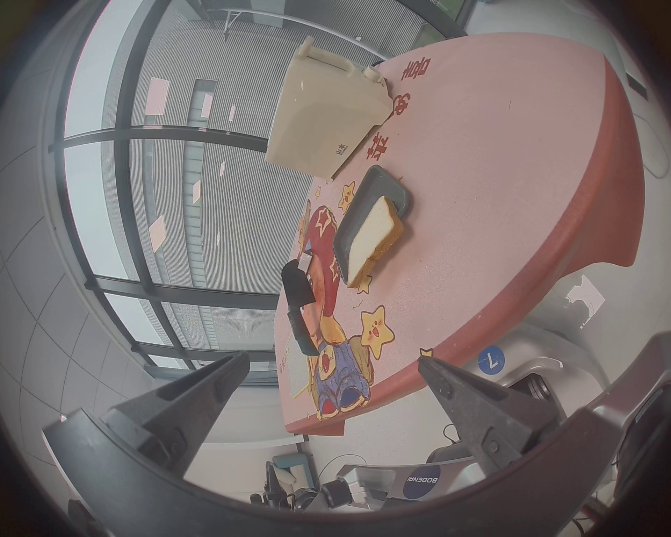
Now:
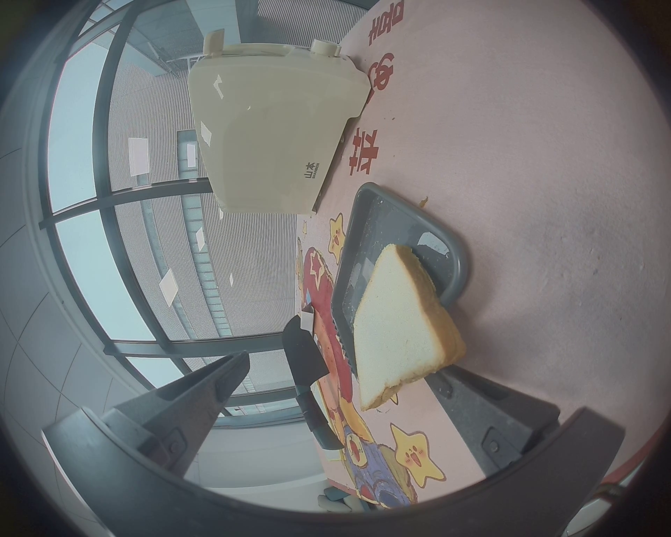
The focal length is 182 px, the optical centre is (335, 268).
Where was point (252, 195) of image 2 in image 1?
[294, 155]
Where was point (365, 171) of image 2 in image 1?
[376, 158]
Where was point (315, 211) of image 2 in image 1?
[332, 178]
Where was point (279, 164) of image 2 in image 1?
[322, 140]
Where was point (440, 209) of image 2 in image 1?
[406, 182]
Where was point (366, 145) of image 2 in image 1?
[380, 144]
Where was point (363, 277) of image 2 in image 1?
[361, 217]
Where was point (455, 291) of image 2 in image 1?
[404, 212]
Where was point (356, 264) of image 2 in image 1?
[358, 211]
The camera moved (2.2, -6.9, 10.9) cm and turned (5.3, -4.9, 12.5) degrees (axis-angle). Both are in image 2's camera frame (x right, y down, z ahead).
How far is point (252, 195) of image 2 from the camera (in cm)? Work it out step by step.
In image 1: (294, 155)
Lens distortion: too large to triangulate
Depth ≈ 22.7 cm
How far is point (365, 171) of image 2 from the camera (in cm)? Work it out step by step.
In image 1: (376, 158)
Lens distortion: too large to triangulate
Depth ≈ 15.5 cm
